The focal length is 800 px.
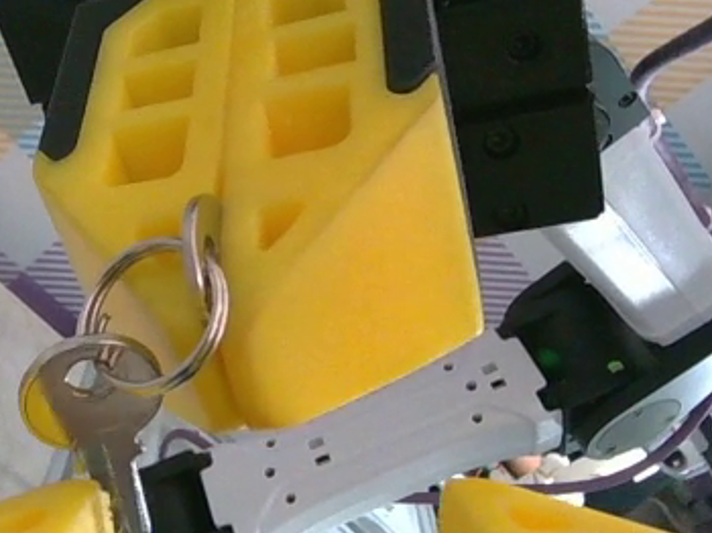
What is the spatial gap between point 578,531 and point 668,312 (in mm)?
344

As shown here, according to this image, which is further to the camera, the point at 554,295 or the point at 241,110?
the point at 554,295

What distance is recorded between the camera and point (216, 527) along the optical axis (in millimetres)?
432

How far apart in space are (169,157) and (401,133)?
0.096 feet

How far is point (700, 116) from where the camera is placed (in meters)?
0.711

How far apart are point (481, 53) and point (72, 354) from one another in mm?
94

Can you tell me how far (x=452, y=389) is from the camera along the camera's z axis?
45.2 cm

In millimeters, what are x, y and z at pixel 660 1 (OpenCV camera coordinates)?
(245, -216, 662)

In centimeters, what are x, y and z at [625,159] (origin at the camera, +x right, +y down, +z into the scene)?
(9.3, -3.8, 28.8)

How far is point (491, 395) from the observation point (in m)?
0.445

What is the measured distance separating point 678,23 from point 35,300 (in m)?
0.616

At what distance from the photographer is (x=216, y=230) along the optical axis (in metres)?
0.082

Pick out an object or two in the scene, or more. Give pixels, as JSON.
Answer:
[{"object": "key ring", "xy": [163, 308]}]

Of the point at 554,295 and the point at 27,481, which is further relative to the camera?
the point at 27,481

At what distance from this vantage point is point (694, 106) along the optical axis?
0.705 metres

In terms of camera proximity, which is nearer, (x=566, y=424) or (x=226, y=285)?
(x=226, y=285)

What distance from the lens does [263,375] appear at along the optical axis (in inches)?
3.06

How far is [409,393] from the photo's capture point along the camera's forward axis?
17.90 inches
